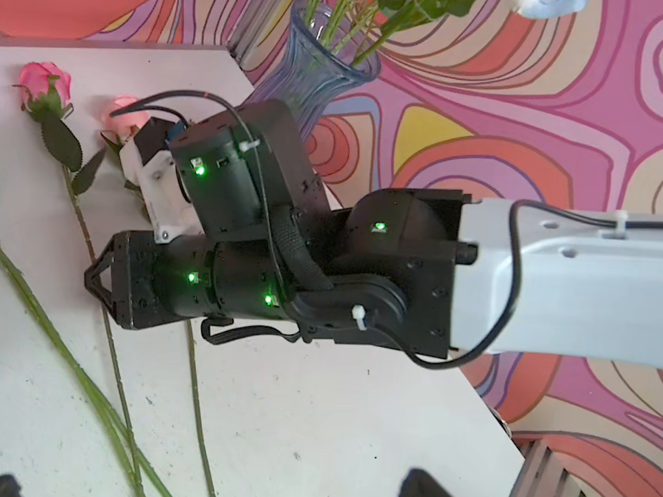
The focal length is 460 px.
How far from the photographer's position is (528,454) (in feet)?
2.279

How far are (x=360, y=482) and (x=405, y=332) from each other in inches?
11.10

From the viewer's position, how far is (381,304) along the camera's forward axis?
0.786 feet

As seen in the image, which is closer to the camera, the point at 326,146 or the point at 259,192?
the point at 259,192

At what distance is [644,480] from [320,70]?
61.3 cm

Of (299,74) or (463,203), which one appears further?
(299,74)

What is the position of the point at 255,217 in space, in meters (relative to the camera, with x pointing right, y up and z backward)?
(-0.042, 0.015, -0.244)

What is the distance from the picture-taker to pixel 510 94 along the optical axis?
641mm

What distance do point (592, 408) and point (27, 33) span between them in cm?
83.8

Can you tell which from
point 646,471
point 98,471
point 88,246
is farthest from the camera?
point 646,471

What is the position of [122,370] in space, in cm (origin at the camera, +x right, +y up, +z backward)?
(-17.7, -9.7, -36.1)

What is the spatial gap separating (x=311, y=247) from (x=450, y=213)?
7.4cm

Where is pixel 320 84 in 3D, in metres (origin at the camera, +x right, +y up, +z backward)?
(-0.015, 0.140, -0.431)

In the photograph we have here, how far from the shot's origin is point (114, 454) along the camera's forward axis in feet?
1.061

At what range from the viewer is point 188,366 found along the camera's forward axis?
1.331ft

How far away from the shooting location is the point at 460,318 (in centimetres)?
24.5

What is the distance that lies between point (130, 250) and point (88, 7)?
16.56 inches

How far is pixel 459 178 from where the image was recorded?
0.695m

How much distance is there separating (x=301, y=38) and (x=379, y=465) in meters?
0.396

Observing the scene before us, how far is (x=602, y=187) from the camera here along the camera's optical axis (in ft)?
2.041

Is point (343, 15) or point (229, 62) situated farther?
point (229, 62)

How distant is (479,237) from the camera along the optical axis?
24.6cm

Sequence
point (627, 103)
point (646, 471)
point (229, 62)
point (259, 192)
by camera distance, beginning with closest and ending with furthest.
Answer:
point (259, 192)
point (627, 103)
point (646, 471)
point (229, 62)
